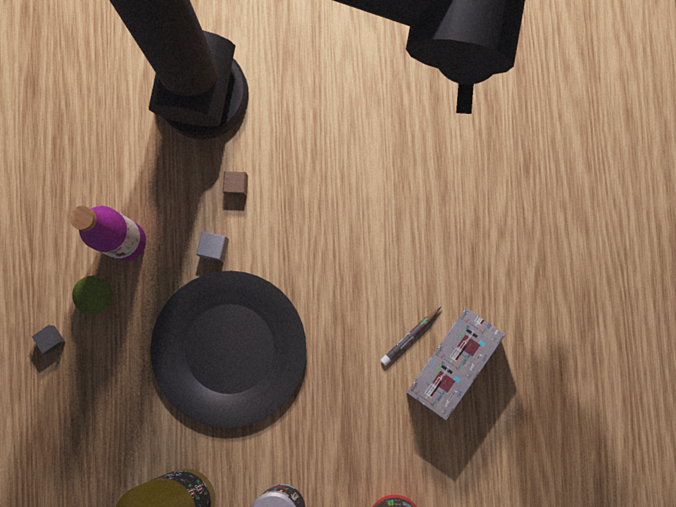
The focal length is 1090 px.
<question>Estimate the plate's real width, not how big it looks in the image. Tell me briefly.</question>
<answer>Best guess: 0.7 ft.</answer>
